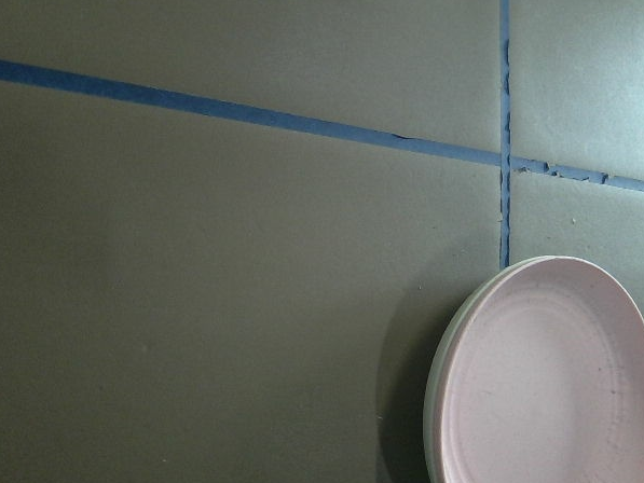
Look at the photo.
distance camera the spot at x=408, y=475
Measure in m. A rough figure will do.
0.33
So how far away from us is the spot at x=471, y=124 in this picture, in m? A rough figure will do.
0.38
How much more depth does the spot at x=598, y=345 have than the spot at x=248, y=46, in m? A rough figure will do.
0.10
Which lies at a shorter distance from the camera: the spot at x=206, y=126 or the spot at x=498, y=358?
spot at x=206, y=126
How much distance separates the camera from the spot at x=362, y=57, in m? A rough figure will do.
0.34
